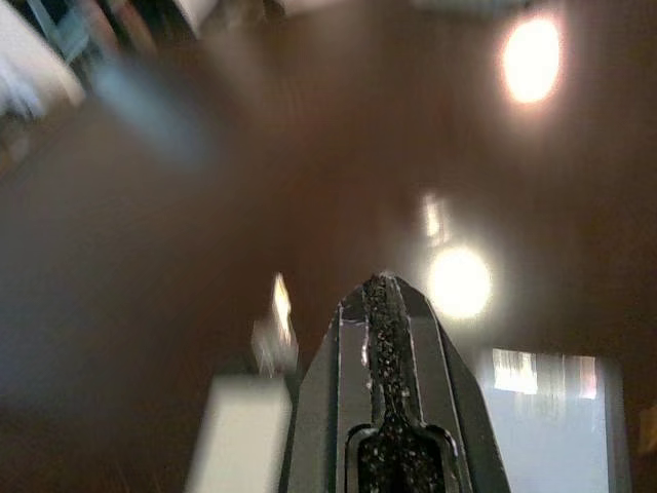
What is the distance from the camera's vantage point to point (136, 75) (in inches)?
32.83

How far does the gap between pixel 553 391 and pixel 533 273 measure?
2.58 inches

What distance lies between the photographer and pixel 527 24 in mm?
383

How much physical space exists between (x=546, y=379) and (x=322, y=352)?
158 mm

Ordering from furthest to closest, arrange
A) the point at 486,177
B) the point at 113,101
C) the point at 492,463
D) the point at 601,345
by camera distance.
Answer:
the point at 113,101 > the point at 486,177 > the point at 601,345 > the point at 492,463

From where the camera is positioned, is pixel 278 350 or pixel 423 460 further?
pixel 278 350

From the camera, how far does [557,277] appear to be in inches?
8.77

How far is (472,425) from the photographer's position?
0.065 metres

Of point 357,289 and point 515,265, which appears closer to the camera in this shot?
point 357,289

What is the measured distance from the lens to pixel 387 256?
0.279 metres

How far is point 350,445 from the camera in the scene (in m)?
0.063

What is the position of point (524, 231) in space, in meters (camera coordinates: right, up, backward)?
(0.113, 0.011, -0.249)

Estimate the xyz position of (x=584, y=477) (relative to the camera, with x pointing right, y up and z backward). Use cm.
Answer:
(9.9, -8.9, -16.7)

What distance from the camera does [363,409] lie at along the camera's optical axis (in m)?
0.068

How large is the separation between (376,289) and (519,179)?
218 millimetres

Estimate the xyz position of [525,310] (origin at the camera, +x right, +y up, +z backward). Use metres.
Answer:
(0.100, -0.031, -0.219)

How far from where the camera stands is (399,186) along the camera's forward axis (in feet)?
1.035

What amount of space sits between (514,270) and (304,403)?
197 millimetres

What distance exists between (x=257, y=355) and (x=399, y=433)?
217 mm

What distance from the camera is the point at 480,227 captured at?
263 millimetres

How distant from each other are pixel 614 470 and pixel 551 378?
4.0 centimetres

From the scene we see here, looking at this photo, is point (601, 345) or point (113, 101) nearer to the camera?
point (601, 345)

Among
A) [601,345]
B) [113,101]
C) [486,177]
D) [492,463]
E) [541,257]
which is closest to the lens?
[492,463]
